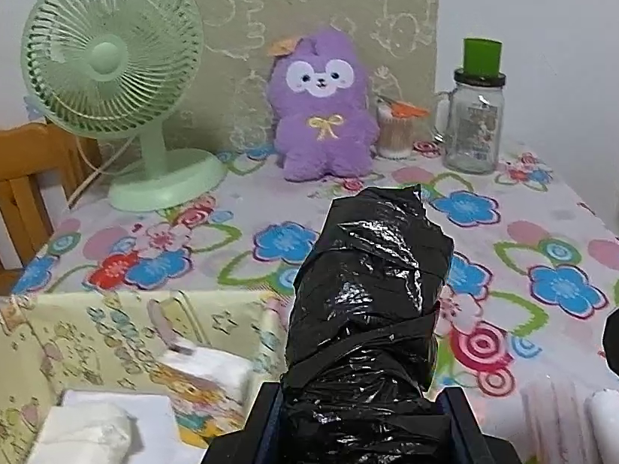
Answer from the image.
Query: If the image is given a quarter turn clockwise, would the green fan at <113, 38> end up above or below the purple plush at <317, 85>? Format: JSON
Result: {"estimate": "above"}
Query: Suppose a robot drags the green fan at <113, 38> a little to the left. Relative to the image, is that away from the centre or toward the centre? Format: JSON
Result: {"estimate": "away from the centre"}
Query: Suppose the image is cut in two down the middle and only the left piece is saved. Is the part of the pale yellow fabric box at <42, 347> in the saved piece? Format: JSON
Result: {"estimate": "yes"}
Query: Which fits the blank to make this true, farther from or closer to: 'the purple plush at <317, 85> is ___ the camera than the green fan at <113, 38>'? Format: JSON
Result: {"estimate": "farther from"}
